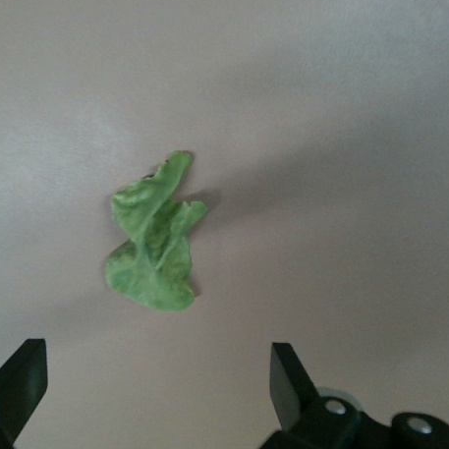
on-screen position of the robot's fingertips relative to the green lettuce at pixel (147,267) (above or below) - below
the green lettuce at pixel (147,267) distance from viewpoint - 28 cm
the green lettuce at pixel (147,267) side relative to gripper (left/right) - left
